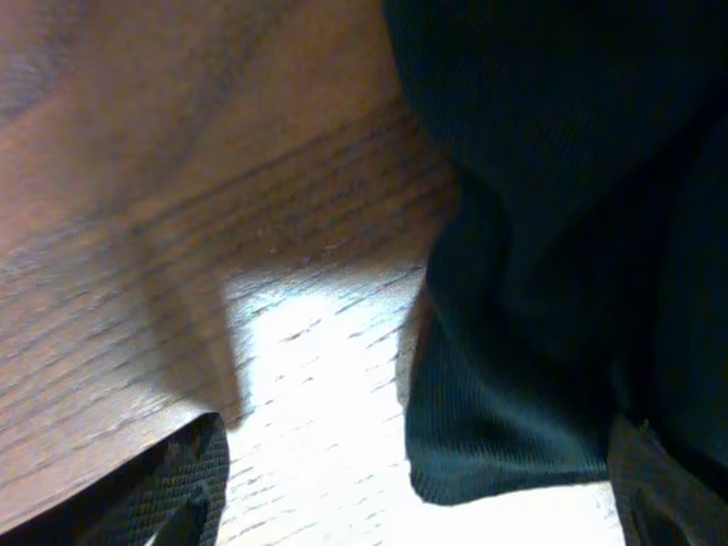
Which direction, left or right, would you tug the black garment at (618, 228) to get it farther from the middle of the image?
Answer:
right
Which side of the image is free of the black garment at (618, 228), right or left?
Answer:
left
The clothes at (662, 228) never gets reached by a sideways scan starting at the image centre if the scan goes which way, left or right?
Answer:
left
